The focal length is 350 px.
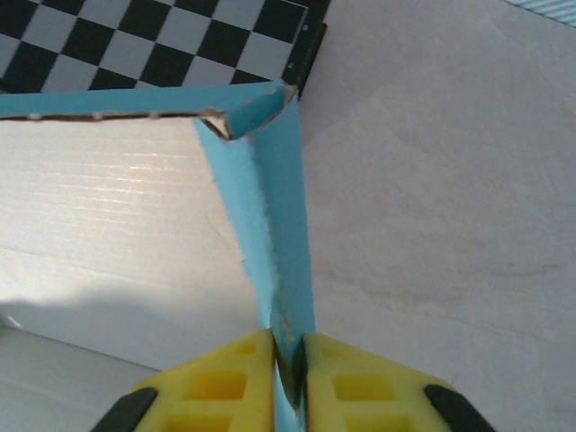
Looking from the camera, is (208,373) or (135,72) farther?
(135,72)

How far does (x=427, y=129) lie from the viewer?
1.144 ft

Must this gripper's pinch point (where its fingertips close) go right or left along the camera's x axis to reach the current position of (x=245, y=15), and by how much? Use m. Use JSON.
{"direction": "left", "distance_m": 0.037}

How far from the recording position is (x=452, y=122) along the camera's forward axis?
34.9 cm

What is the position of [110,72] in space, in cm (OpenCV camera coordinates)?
(-15.6, -13.1, 31.6)

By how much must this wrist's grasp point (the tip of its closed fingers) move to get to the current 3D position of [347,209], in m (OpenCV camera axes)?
(0.059, -0.043, 0.244)

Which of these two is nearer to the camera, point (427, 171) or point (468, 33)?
point (427, 171)

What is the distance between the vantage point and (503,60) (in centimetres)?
35.9

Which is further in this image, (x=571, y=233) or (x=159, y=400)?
(x=571, y=233)

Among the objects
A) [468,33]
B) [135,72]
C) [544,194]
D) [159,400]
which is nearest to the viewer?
[159,400]

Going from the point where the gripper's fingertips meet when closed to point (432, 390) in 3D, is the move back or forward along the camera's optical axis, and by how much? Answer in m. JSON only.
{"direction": "back", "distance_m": 0.031}

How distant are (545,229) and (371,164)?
17.6 cm

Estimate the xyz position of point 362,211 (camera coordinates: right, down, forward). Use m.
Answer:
(0.074, -0.006, 0.336)

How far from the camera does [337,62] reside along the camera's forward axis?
0.36 meters

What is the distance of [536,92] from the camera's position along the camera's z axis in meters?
0.35

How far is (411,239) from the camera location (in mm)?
332

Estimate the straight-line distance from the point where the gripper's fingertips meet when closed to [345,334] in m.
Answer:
0.24

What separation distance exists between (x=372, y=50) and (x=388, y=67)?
0.082ft

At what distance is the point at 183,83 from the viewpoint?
0.31m

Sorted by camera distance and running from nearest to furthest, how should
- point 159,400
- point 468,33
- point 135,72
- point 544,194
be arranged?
1. point 159,400
2. point 135,72
3. point 544,194
4. point 468,33

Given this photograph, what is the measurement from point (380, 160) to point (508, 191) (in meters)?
0.13

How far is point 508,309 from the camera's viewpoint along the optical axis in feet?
1.05

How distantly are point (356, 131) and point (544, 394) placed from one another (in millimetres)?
291

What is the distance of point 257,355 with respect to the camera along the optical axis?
76 mm

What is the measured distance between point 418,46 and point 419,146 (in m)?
0.11

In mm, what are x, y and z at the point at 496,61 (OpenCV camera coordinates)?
(218, -160, 359)

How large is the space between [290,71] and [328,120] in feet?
0.21
